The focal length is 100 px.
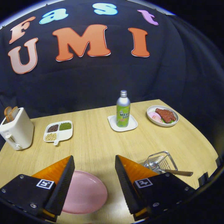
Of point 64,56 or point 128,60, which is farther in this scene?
point 128,60

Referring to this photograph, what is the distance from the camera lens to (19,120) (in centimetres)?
31.9

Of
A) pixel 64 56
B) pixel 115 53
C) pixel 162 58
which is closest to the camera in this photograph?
pixel 64 56

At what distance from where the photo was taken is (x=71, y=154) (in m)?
0.35

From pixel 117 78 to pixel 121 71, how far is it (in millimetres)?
67

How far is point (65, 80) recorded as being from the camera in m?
0.61

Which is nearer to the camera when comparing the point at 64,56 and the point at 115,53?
the point at 64,56

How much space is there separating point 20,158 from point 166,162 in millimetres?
636

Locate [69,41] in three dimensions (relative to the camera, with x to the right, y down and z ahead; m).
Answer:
(-0.238, -0.519, 0.452)

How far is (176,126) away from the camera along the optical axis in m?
0.48

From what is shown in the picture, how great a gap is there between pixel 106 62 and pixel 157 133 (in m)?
0.57

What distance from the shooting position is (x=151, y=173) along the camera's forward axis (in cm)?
8.4

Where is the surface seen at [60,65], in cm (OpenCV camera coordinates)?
(-31.9, -35.5, 54.0)

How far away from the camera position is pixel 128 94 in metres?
0.78

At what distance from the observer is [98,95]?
726 millimetres

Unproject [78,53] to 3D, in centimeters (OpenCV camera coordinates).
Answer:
(-19.2, -42.7, 52.1)

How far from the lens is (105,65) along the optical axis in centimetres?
60.9

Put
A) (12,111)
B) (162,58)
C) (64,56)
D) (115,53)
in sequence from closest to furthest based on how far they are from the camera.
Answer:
(12,111) → (64,56) → (115,53) → (162,58)

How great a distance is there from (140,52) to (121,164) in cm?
77.3

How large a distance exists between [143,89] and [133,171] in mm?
781

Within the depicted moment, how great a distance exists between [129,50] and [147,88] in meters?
0.37

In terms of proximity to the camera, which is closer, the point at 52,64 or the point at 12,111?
the point at 12,111

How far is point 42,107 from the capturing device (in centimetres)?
68.8
